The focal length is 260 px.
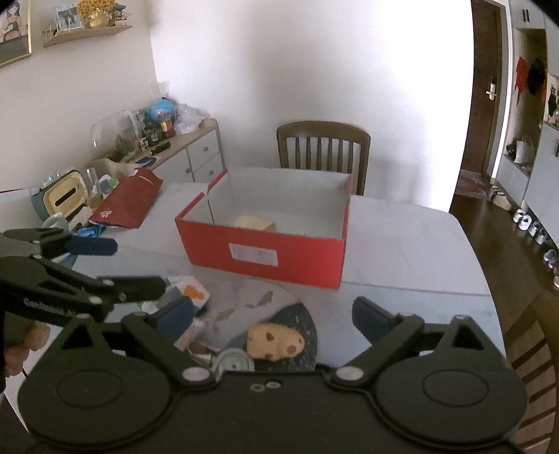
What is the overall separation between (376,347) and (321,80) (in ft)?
3.678

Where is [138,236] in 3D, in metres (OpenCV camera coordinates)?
(-0.293, -0.017, 0.511)

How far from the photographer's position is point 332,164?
1160 millimetres

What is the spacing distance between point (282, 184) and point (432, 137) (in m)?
0.869

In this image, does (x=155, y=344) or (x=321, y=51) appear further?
(x=321, y=51)

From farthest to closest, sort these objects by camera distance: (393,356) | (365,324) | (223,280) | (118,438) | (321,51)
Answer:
1. (321,51)
2. (223,280)
3. (365,324)
4. (393,356)
5. (118,438)

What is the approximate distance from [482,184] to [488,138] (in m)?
0.503

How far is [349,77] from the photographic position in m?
0.888

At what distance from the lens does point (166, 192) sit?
2.155 feet

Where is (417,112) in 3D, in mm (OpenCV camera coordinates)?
(603, -557, 897)

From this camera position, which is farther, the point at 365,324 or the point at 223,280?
the point at 223,280

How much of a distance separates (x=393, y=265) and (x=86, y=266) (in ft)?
1.941

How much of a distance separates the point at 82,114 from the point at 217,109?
0.612 m

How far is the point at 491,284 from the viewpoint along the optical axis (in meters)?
1.120

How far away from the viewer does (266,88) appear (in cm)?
99.2

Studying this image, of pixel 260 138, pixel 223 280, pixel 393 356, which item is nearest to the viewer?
pixel 393 356

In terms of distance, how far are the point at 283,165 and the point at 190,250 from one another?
875 millimetres

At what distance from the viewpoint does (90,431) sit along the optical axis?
0.032 meters

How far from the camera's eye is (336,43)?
2.652 feet

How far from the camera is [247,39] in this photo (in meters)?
0.858

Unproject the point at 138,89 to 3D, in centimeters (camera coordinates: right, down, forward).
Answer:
(-61.7, -70.1, 92.2)

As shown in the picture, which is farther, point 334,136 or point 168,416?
point 334,136

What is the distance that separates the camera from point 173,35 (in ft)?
2.848
